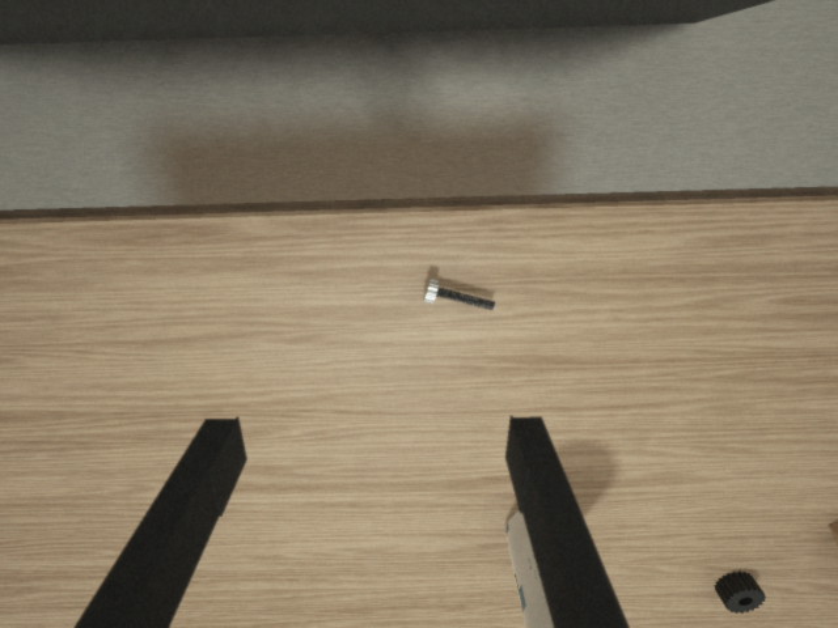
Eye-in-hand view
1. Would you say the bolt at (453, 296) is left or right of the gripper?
right
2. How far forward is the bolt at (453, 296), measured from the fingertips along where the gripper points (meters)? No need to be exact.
0.12
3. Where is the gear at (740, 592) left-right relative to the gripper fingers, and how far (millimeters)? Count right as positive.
+268
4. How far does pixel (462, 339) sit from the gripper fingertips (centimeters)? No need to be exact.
14
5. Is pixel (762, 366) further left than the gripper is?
Nope.
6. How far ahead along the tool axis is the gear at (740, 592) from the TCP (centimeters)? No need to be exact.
11
